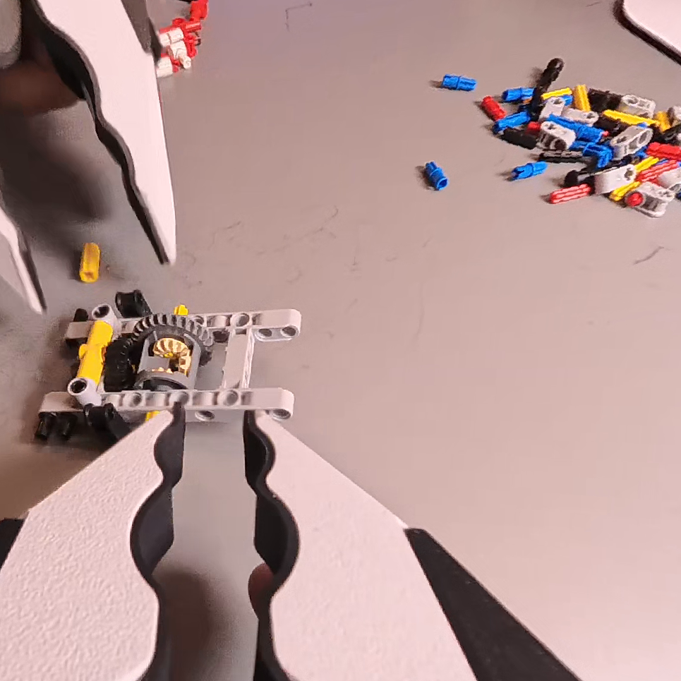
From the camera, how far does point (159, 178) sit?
0.20 m

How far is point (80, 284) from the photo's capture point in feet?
0.75

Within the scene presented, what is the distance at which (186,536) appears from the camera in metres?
0.16

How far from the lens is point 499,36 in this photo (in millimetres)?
372

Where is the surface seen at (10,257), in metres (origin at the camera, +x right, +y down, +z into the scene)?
(-0.111, -0.027, 0.181)

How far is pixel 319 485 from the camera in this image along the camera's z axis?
0.10 m

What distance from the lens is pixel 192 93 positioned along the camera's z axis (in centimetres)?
32.1

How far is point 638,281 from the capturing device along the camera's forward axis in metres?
0.26

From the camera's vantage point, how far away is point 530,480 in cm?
19.5

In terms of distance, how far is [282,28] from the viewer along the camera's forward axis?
14.41 inches
